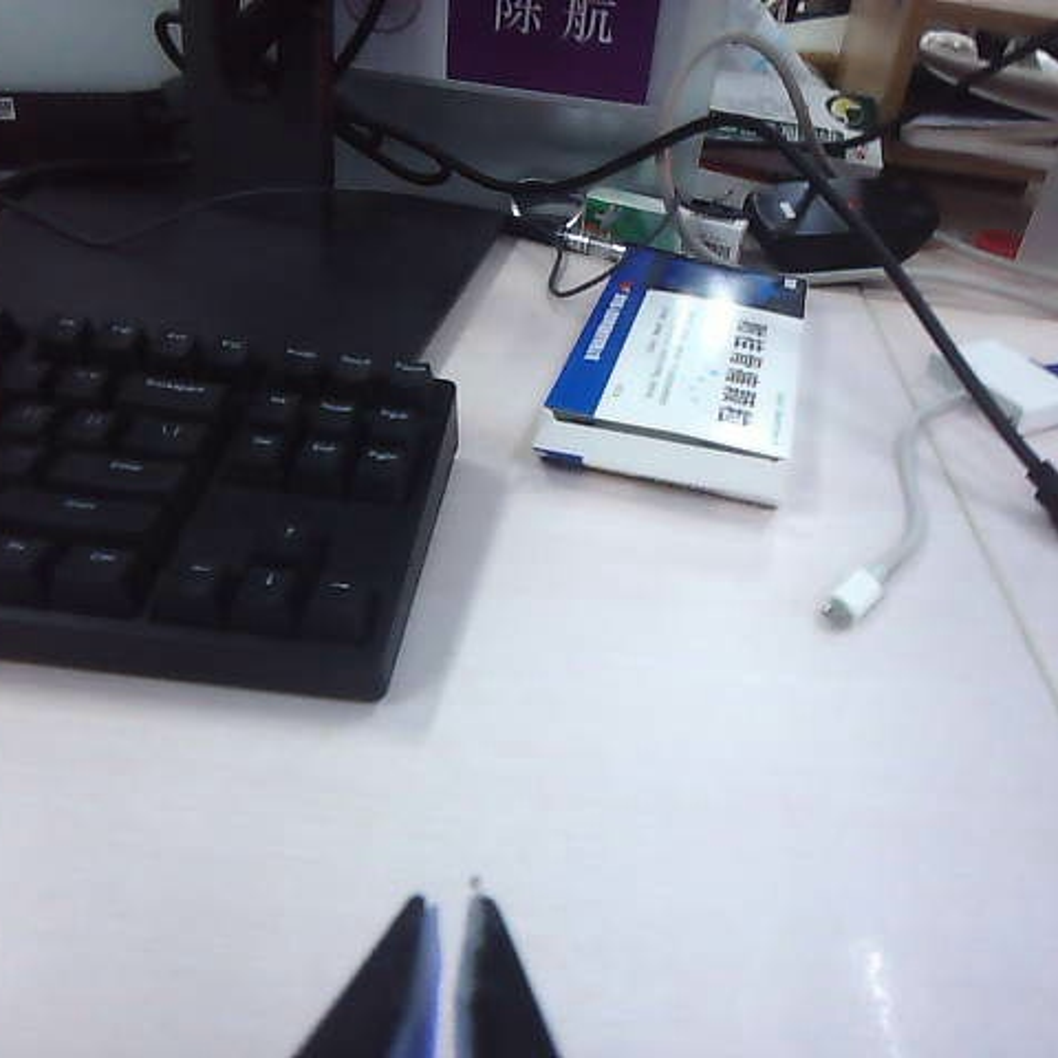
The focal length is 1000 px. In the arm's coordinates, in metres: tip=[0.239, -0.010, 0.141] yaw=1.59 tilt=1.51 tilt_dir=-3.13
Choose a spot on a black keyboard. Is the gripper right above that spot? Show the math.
Black keyboard: pixel (115, 488)
Spot straight below the gripper: below the image
Error right in the image ≈ -0.114 m
Error up in the image ≈ 0.195 m
Image right, in the arm's axes = (cos(yaw), sin(yaw)) = (cos(1.59), sin(1.59)) = (-0.019, 1.000)
Image up, in the arm's axes = (-sin(yaw), cos(yaw)) = (-1.000, -0.019)
Move = error right × image right + error up × image up = -0.114 × (-0.019, 1.000) + 0.195 × (-1.000, -0.019) = (-0.193, -0.118) m
New position = tip + move = (0.239, -0.010) + (-0.193, -0.118) = (0.046, -0.128) m
Distance to move = √((-0.193)² + (-0.118)²) = 0.226 m
Lined up (within 0.02 m)? 0.226 ≥ 0.02, so no
